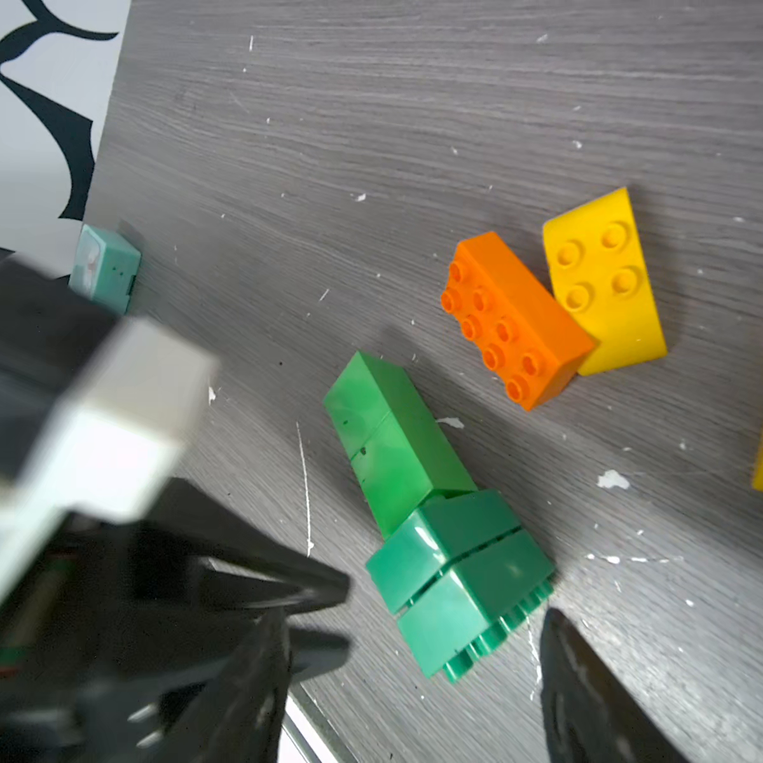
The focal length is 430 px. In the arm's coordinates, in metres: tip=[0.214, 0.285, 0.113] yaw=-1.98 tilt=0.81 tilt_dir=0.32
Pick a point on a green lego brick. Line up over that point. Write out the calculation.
Green lego brick: at (449, 528)
Going straight down, the gripper lands at: (561, 541)
Gap right in the picture ≈ -0.021 m
Gap up in the picture ≈ 0.011 m
Picture right, in the arm's axes = (cos(yaw), sin(yaw)) = (cos(-1.98), sin(-1.98)) = (-0.398, -0.917)
Picture up, in the arm's axes = (-sin(yaw), cos(yaw)) = (0.917, -0.398)
Move = gap right · picture right + gap up · picture up = -0.021 · (-0.398, -0.917) + 0.011 · (0.917, -0.398) = (0.018, 0.015) m
New position = tip + move = (0.214, 0.285) + (0.018, 0.015) = (0.232, 0.300) m
Distance to move = √(0.018² + 0.015²) = 0.023 m
Lined up to begin with (within 0.02 m)? 0.023 ≥ 0.02, so no
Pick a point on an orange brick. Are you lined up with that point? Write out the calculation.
Orange brick: at (529, 337)
Going straight down, the gripper lands at: (561, 541)
Gap right in the picture ≈ 0.001 m
Gap up in the picture ≈ 0.073 m
Picture right, in the arm's axes = (cos(yaw), sin(yaw)) = (cos(-1.98), sin(-1.98)) = (-0.398, -0.917)
Picture up, in the arm's axes = (-sin(yaw), cos(yaw)) = (0.917, -0.398)
Move = gap right · picture right + gap up · picture up = 0.001 · (-0.398, -0.917) + 0.073 · (0.917, -0.398) = (0.067, -0.030) m
New position = tip + move = (0.214, 0.285) + (0.067, -0.030) = (0.281, 0.255) m
Distance to move = √(0.067² + (-0.030)²) = 0.073 m
Lined up (within 0.02 m)? 0.073 ≥ 0.02, so no
